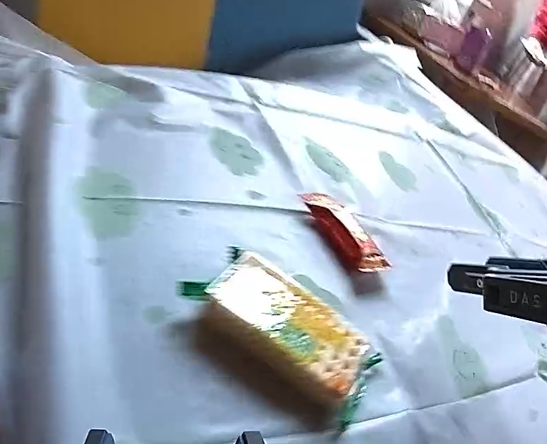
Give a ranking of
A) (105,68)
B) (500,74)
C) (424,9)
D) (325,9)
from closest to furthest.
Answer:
(105,68) < (325,9) < (424,9) < (500,74)

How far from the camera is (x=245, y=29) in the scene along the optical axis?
94.0cm

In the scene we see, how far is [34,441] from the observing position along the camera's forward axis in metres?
0.139

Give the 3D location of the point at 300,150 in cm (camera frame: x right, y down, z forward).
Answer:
(2.7, -6.7, 40.3)

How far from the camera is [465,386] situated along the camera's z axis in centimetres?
26.0

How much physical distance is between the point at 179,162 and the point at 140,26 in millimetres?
688

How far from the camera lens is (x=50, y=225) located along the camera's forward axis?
8.71 inches

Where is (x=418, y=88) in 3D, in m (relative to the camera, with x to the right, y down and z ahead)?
(0.311, -0.289, 0.848)

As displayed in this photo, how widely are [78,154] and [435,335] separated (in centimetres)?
28.2

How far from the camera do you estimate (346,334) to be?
228 millimetres

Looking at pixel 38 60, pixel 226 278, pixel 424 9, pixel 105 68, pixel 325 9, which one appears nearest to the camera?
pixel 226 278

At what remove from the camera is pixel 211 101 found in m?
0.417

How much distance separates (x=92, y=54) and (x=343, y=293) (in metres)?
0.821

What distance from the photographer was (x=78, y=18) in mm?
794

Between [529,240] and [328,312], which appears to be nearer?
[328,312]

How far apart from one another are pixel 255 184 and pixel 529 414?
0.277 meters

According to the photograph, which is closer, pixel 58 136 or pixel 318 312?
pixel 318 312

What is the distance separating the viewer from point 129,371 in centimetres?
18.3

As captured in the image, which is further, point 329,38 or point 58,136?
point 329,38

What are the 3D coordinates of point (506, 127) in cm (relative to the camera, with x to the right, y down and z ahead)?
(70.9, -32.1, 115.6)

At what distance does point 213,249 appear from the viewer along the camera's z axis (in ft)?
0.871

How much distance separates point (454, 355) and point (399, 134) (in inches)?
12.95

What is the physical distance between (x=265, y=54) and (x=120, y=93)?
0.683 meters
